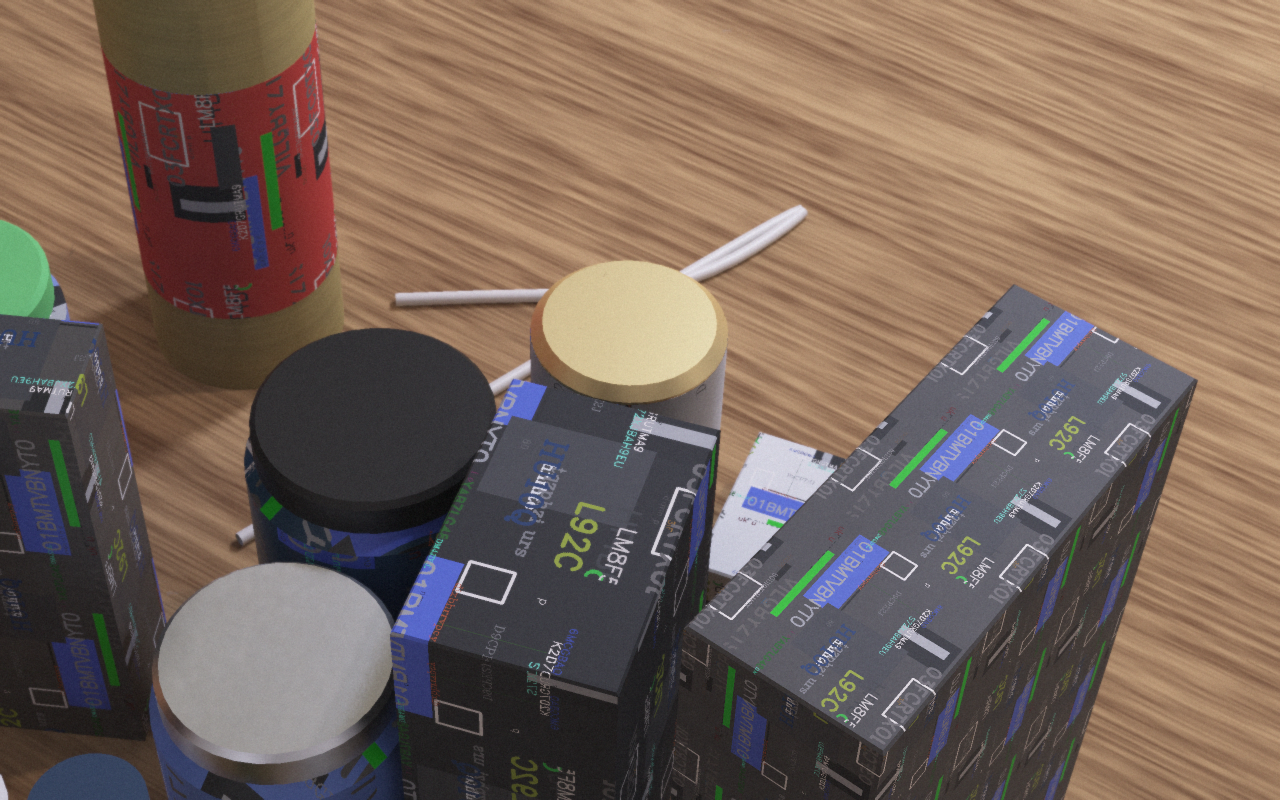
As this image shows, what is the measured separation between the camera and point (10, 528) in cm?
67.4

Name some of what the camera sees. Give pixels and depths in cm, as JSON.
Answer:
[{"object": "jar", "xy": [277, 690], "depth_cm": 64.0}]

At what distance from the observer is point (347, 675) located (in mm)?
644

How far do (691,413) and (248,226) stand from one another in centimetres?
19.2

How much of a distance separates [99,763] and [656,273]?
0.274 meters

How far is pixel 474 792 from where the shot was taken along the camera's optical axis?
0.643 metres

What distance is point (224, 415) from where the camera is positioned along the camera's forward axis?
858 mm

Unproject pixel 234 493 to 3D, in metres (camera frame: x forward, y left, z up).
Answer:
(0.832, 0.154, -0.035)

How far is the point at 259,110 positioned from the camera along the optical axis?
2.527 feet

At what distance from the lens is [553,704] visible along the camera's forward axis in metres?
0.597

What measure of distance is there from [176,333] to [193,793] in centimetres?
25.9

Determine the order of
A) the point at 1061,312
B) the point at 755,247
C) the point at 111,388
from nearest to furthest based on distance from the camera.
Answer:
the point at 1061,312
the point at 111,388
the point at 755,247

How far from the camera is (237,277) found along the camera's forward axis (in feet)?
2.698

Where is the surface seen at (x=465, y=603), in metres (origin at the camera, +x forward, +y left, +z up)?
(0.604, 0.048, -0.056)

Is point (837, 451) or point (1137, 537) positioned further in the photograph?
point (837, 451)

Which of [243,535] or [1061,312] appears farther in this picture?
[243,535]

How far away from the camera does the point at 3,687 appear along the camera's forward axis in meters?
0.740

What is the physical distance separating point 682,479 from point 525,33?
0.439 metres
